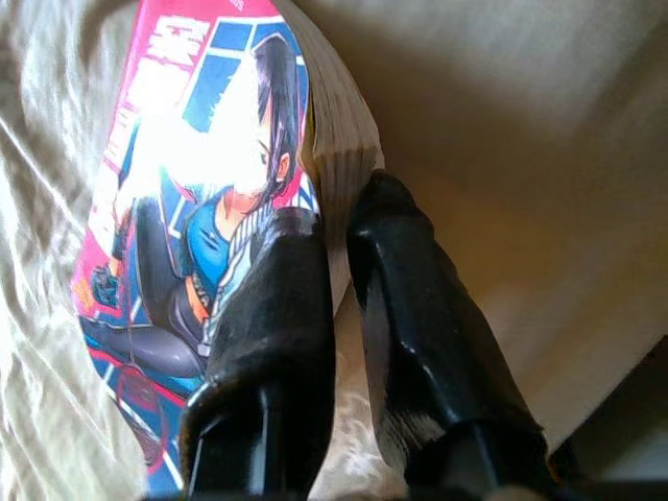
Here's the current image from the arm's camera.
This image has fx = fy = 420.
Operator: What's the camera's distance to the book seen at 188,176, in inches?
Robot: 6.4
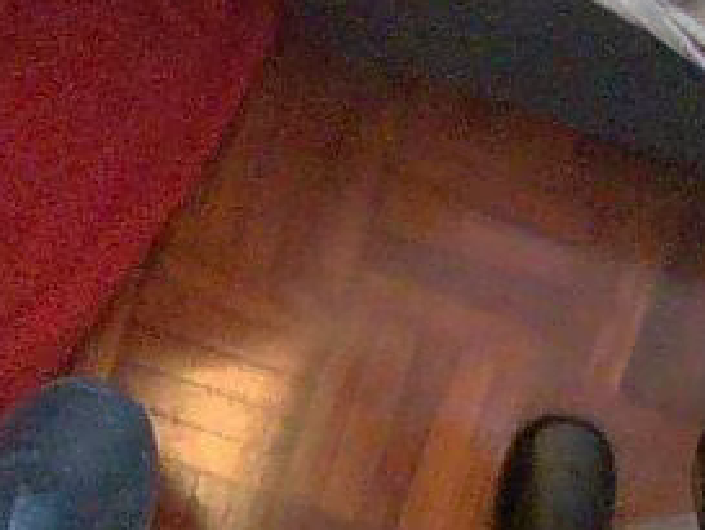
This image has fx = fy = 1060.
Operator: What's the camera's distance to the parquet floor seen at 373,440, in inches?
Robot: 25.1
